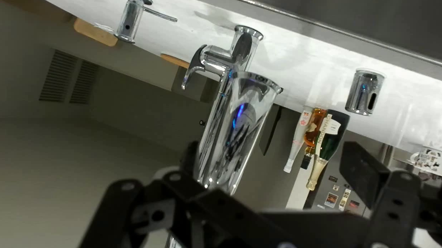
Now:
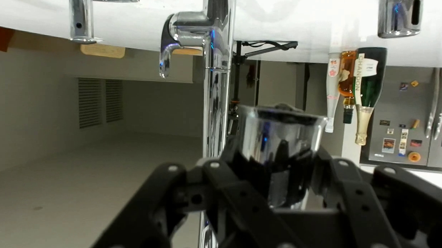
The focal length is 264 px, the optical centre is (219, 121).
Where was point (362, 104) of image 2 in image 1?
[320, 155]
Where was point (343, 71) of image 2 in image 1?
[312, 123]
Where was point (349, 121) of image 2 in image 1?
[305, 167]
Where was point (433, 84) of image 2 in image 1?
[380, 156]
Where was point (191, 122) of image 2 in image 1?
[157, 128]
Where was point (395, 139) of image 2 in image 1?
[338, 196]
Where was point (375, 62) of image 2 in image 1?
[339, 124]
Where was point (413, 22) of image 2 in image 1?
[368, 107]
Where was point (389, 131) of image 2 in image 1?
[334, 187]
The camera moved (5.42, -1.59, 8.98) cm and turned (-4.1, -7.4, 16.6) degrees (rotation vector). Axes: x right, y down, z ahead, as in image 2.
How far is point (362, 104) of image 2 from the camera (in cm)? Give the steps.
Same point in image 1: (320, 155)
Lens distortion: small
With the camera's turn undone = (320, 155) rotated by (4.1, 7.4, -16.6) degrees = (364, 101)
Shift in y = 101 - 104 = -3 px, too small to triangulate
Depth by eye ~ 91.1 cm
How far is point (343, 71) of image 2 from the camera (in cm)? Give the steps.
Same point in image 1: (312, 123)
Lens distortion: small
With the camera's turn undone = (312, 123) rotated by (4.1, 7.4, -16.6) degrees = (346, 70)
Shift in x = 346 - 343 = 3 px, too small to triangulate
Depth by eye ~ 100.8 cm
